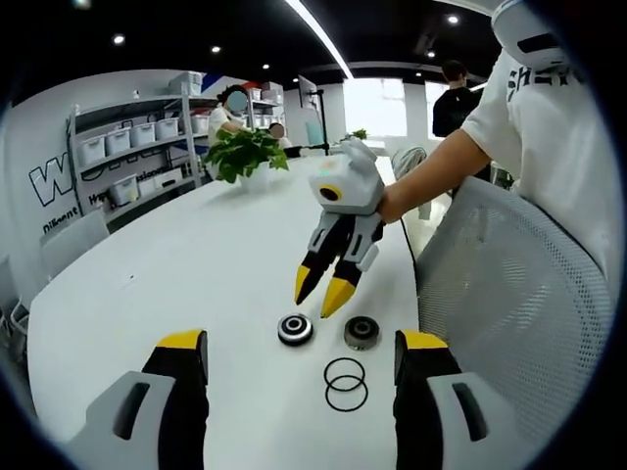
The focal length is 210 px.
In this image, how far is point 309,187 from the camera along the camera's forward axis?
862 millimetres

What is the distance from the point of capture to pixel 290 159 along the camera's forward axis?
6.250 ft

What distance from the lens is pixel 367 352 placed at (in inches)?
8.31

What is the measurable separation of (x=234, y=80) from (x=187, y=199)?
371.0cm

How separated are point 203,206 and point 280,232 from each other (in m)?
0.513

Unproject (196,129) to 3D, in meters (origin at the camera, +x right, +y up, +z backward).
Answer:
(-1.469, 1.407, -2.116)

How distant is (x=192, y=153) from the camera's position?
6.795 ft

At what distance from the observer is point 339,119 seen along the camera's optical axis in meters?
4.888

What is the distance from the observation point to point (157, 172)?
2.136 m

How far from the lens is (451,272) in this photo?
9.71 inches

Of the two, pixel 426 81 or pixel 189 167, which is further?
pixel 426 81

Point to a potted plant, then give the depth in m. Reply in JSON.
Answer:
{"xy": [244, 151], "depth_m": 0.767}

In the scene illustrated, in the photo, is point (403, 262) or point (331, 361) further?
point (403, 262)

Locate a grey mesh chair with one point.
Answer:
[510, 294]

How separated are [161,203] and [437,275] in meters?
2.870

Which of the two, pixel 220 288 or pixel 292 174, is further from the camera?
pixel 292 174

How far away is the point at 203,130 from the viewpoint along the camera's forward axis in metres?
2.170

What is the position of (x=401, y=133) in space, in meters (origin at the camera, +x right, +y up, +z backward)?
(2.362, 2.736, -4.533)

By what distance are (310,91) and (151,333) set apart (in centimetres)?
233.7
